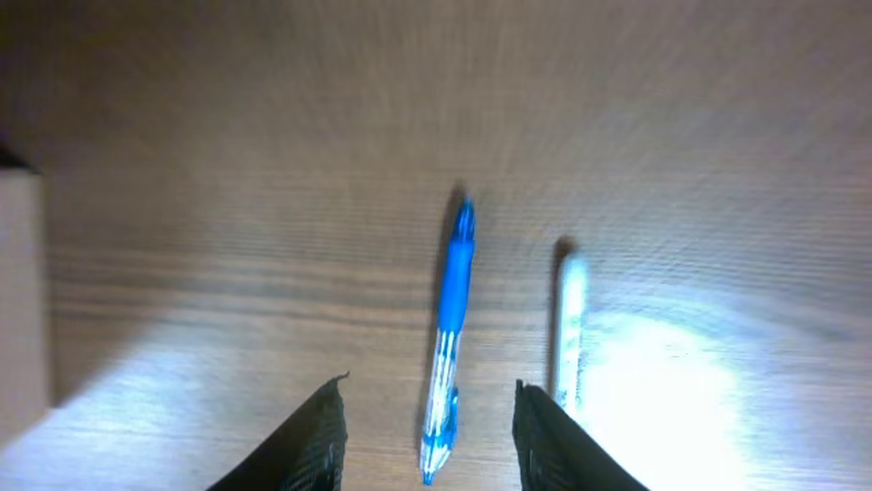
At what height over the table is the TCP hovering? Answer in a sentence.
The tool tip's height over the table is 0.105 m.
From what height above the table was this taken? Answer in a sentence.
The lens's height over the table is 0.186 m.
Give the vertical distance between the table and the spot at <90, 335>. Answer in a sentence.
Relative to the table, the height of the spot at <90, 335> is 0.000 m.
